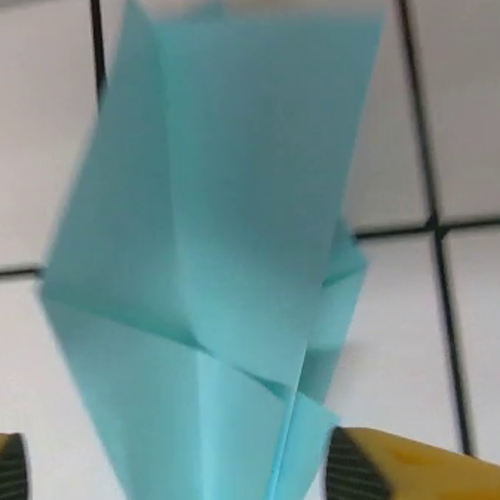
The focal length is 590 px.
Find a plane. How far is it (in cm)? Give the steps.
Location: (209, 255)
Edge pixels: (39, 288), (354, 309)
Span in pixels = √((354 − 39)² + (309 − 288)²) = 316 px
True span ≈ 10.1 cm
Distance from the camera = focal length × true span ÷ span in pixels = 590 × 10.1 ÷ 316 = 18.9 cm
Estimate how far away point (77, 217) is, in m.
0.196
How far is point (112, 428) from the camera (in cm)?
18.6
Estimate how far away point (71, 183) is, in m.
0.199
